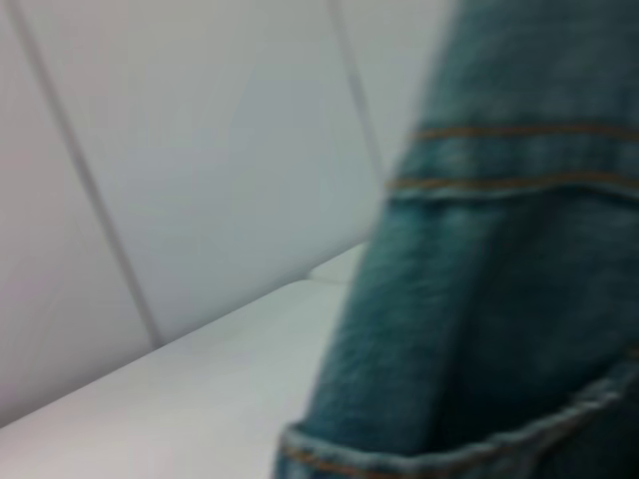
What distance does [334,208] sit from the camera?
0.820 metres

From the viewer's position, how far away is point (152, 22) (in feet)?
2.085

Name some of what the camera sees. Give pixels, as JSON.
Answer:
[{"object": "shorts", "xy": [499, 299]}]

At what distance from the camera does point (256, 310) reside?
2.403ft

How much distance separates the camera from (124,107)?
2.072ft

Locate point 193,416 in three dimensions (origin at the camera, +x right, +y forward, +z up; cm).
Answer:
(-11.0, 50.1, -14.5)

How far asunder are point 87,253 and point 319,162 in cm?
31.0

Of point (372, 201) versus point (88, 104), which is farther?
point (372, 201)

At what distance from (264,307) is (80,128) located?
28.6 cm

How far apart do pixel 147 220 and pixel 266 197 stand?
0.153 m

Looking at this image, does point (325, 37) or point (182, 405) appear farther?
point (325, 37)

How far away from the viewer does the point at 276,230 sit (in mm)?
768

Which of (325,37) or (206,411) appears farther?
(325,37)

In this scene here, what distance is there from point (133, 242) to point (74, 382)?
0.158m

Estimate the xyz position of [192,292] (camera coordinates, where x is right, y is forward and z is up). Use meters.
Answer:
(-0.157, 0.710, -0.061)

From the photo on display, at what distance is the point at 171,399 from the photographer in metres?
0.546

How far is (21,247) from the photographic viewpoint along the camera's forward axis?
1.937 feet

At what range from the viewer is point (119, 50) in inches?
24.45
